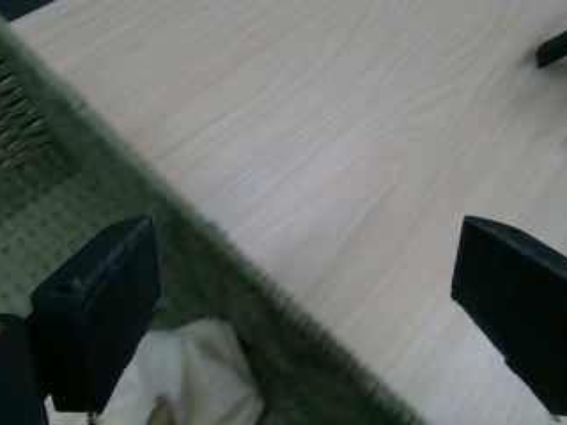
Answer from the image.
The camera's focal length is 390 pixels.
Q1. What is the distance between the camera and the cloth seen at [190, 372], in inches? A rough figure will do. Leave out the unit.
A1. 8

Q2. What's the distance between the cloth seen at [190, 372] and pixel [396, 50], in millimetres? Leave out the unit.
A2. 338

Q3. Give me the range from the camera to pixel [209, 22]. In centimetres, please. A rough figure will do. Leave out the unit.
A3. 38

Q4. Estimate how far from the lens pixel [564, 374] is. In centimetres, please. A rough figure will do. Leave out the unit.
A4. 7

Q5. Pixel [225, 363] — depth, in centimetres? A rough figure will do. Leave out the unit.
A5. 20

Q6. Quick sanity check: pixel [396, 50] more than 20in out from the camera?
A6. no

